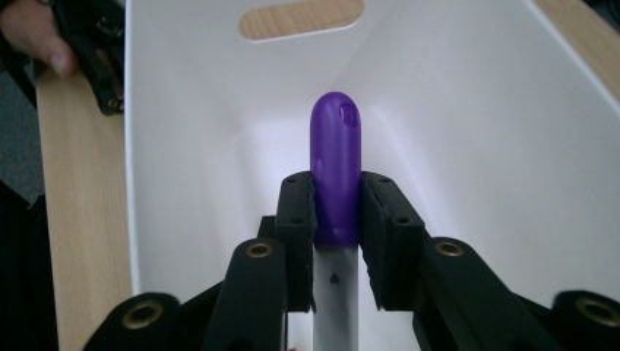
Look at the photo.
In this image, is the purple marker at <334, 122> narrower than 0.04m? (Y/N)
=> Y
